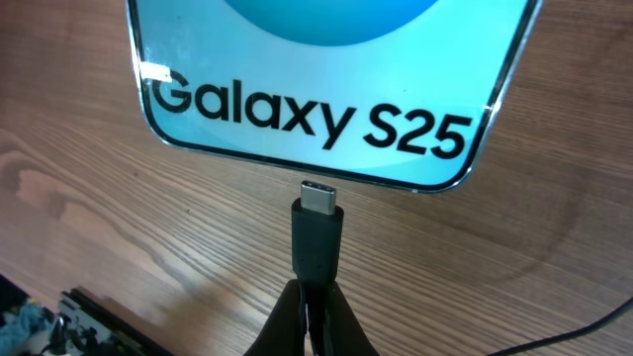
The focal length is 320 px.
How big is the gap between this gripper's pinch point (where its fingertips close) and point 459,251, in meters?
0.23

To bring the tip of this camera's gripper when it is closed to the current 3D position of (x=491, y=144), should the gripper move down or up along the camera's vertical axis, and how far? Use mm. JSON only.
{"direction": "up", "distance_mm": 63}

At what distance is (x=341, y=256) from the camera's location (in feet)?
1.07

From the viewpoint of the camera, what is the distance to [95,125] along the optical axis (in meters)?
0.46

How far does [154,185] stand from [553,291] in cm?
44.3

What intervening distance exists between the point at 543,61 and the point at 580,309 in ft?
0.67

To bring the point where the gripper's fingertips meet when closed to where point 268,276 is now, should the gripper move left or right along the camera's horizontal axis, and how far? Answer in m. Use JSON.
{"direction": "left", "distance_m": 0.050}

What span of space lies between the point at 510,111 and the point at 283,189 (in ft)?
0.75

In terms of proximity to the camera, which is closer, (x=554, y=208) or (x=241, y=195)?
(x=554, y=208)

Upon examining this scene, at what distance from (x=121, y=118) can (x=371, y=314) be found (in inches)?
16.21

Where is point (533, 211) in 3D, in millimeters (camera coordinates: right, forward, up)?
(185, 267, -29)

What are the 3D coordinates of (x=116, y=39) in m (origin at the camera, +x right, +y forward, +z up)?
(-0.280, 0.451, 0.196)

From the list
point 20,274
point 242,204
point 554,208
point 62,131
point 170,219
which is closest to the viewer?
point 554,208

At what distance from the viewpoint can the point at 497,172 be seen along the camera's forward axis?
0.28m

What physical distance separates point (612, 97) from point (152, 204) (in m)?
0.49

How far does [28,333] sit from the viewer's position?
1.61 metres

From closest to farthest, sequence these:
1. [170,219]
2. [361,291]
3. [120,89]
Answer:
[361,291]
[170,219]
[120,89]

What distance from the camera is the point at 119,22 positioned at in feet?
1.48

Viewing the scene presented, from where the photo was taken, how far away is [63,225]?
48.5 cm

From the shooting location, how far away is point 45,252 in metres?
0.50

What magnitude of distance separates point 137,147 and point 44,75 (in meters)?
0.24

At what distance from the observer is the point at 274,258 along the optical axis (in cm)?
35.3

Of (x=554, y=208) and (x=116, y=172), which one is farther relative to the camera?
(x=116, y=172)

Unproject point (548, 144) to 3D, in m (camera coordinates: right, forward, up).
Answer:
(0.196, 0.264, 0.027)

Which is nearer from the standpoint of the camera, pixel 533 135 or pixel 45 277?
pixel 533 135

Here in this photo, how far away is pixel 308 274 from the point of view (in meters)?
0.09

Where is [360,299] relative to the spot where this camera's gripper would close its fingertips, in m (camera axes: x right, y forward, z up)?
(0.047, 0.224, -0.087)
